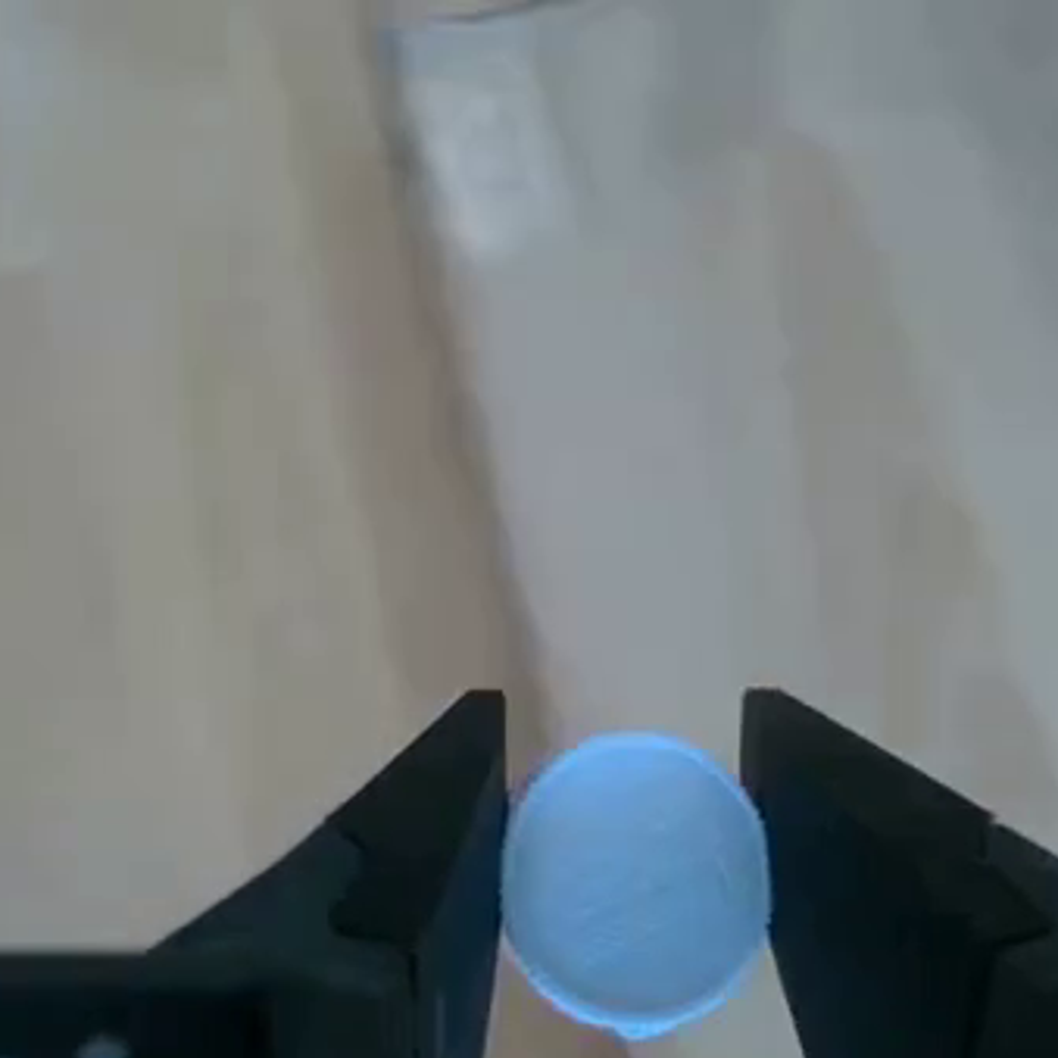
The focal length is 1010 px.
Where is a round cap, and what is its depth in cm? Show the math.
Location: (635, 862)
Edges: (636, 734), (636, 1037)
Apparent span = 1037 − 734 = 303 px
Real span ≈ 2.6 cm
Distance from the camera = focal length × real span ÷ apparent span = 1010 × 2.6 ÷ 303 = 8.7 cm
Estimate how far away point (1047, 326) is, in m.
0.231
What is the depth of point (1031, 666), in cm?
21.4
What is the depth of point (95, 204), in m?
0.296
